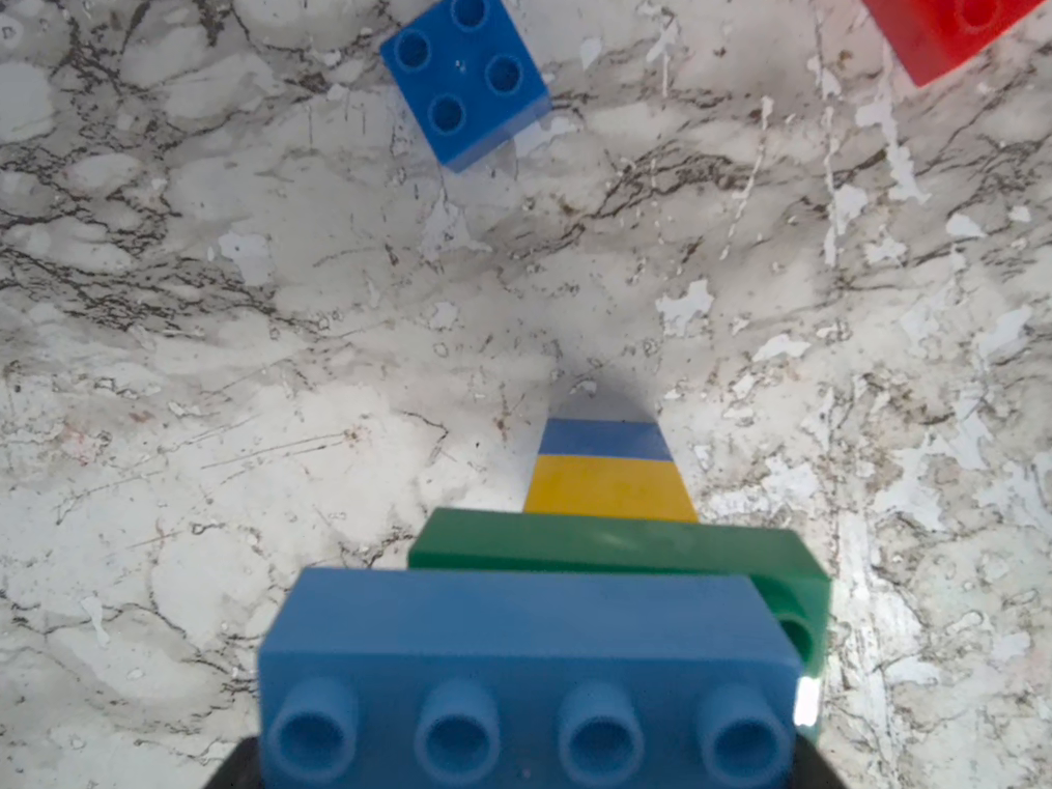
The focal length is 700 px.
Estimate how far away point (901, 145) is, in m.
0.180
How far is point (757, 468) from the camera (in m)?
0.196
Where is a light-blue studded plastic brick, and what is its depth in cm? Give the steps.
Pixel: (535, 732)
Edge pixels: (263, 735), (793, 743)
Span in pixels = √((793 - 263)² + (743 - 735)²) = 530 px
True span ≈ 5.8 cm
Depth = focal length · true span / span in pixels = 700 · 5.8 / 530 = 7.7 cm
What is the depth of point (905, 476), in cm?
19.2
